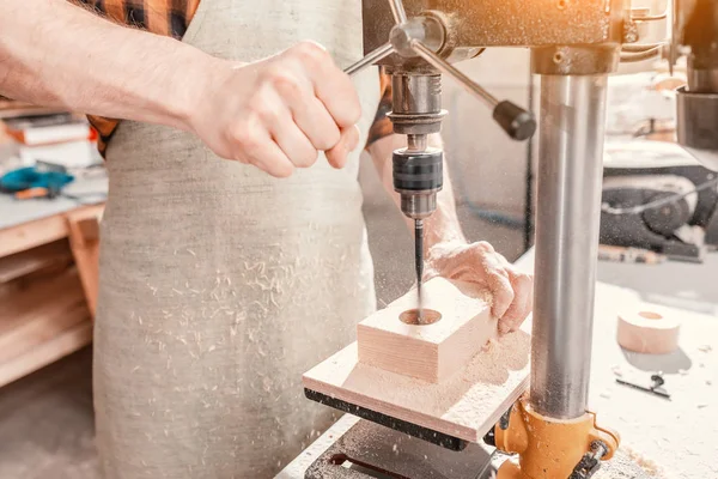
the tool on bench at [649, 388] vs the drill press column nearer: The drill press column.
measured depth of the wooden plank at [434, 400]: 101 centimetres.
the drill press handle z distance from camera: 88 centimetres.
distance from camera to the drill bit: 108 centimetres.
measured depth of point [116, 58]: 95 centimetres.
